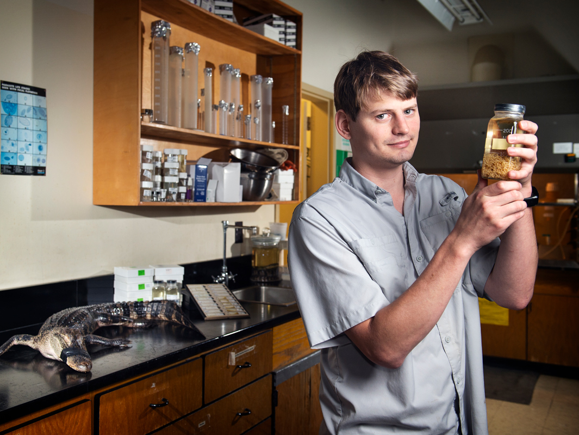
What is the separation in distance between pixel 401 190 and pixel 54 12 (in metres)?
1.71

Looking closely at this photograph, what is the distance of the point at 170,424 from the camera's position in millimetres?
1627

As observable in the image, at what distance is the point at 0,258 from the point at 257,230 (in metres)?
1.42

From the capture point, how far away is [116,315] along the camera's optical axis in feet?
6.39

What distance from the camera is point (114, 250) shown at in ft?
7.57

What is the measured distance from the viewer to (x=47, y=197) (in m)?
2.02

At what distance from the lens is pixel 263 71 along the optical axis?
312cm

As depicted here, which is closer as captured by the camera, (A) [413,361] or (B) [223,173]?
(A) [413,361]

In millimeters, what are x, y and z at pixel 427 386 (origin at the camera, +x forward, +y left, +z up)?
(1014, -286, -349)

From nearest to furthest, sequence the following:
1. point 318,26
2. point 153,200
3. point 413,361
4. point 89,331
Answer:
point 413,361 < point 89,331 < point 153,200 < point 318,26

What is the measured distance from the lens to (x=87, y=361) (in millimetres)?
1433

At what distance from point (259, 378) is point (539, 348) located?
3.14m

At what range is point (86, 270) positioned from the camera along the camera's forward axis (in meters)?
2.17

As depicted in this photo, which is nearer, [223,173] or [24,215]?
[24,215]

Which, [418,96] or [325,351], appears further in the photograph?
[418,96]

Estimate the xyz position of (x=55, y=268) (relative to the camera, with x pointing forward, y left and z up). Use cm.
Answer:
(205, 100, -22)

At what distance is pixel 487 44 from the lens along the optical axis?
18.3ft

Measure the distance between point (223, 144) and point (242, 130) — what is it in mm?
136

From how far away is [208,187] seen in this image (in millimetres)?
2456

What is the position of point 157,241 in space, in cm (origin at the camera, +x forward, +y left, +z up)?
(254, 69, -13)

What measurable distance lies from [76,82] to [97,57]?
150 mm

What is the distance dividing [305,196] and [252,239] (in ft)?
4.51

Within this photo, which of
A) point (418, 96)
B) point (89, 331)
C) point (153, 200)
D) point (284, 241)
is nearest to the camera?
point (89, 331)
